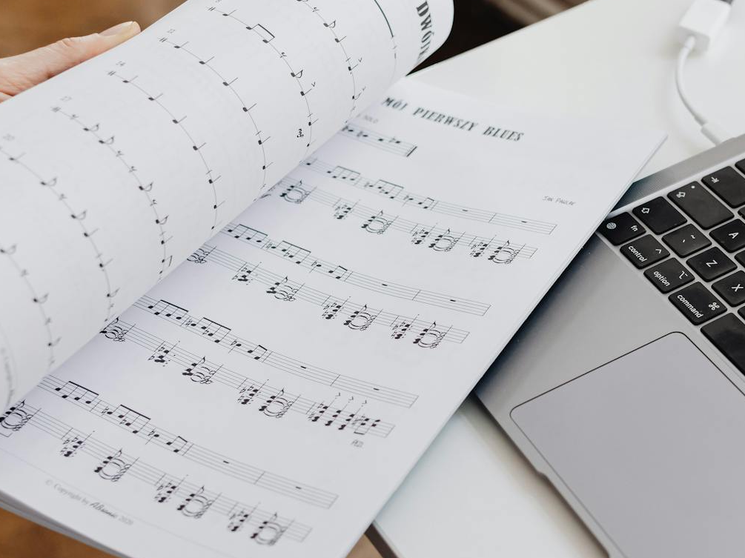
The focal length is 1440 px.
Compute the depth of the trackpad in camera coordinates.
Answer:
~55.8cm.
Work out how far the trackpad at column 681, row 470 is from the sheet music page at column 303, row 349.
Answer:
~16.7cm.
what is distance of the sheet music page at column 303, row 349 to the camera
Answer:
~60.2cm.
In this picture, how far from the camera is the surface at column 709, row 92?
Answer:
~75.0cm.
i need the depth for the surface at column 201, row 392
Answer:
~58.5cm.
